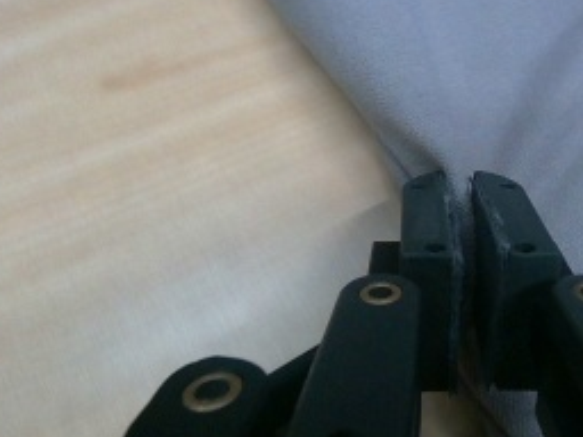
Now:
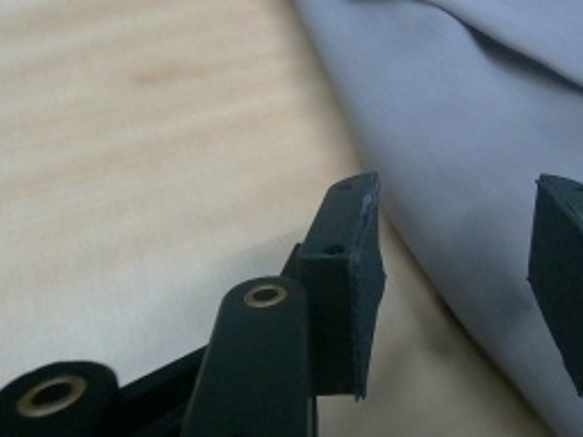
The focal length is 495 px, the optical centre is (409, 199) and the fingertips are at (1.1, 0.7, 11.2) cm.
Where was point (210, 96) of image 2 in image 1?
[189, 98]
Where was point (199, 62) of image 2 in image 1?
[176, 56]
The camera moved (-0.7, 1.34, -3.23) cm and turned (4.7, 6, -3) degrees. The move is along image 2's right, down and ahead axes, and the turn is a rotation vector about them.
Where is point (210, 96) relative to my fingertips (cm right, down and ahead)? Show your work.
In image 1: (189, 98)
Lens distortion: small
Corrected for the turn = (189, 98) rotated by (-4.7, -6, 3) degrees = (132, 122)
Disparity in x = 132 - 210 = -78 px
Pixels from centre = 132 - 409 = -277 px
Depth = (focal length · move right - pixels from centre · move ahead) / disparity = (495 · (-0.7) - (-277) · (-3.23)) / (-78) = (-346.5 - 894.71) / (-78) = -1241.21 / (-78) = 15.9 cm
Right of the camera = (x - centre x) · depth / focal length = (210 - 409) · 15.9 / 495 = -6.4 cm
Down from the camera = (y - centre y) · depth / focal length = (96 - 199) · 15.9 / 495 = -3.3 cm
From the fingertips = (right, down, depth) - fingertips = (-6.4, -3.3, 15.9) - (1.1, 0.7, 11.2) = (-7.5, -4.0, 4.7) cm
Would closing now pinch that exact spot? no
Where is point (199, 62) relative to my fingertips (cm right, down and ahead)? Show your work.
In image 1: (176, 56)
Lens distortion: small
Corrected for the turn = (176, 56) rotated by (-4.7, -6, 3) degrees = (122, 79)
Disparity in x = 122 - 199 = -77 px
Pixels from centre = 122 - 409 = -287 px
Depth = (focal length · move right - pixels from centre · move ahead) / disparity = (495 · (-0.7) - (-287) · (-3.23)) / (-77) = (-346.5 - 927.01) / (-77) = -1273.51 / (-77) = 16.5 cm
Right of the camera = (x - centre x) · depth / focal length = (199 - 409) · 16.5 / 495 = -7.0 cm
Down from the camera = (y - centre y) · depth / focal length = (62 - 199) · 16.5 / 495 = -4.6 cm
From the fingertips = (right, down, depth) - fingertips = (-7.0, -4.6, 16.5) - (1.1, 0.7, 11.2) = (-8.1, -5.3, 5.3) cm
Would closing now pinch that exact spot? no
